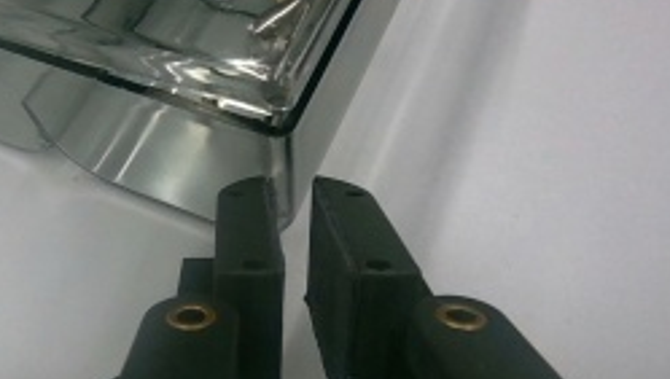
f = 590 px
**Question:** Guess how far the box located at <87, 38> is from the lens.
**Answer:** 9.9 cm

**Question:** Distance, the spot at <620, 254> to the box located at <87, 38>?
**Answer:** 11.5 cm

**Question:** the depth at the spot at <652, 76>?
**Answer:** 15.8 cm

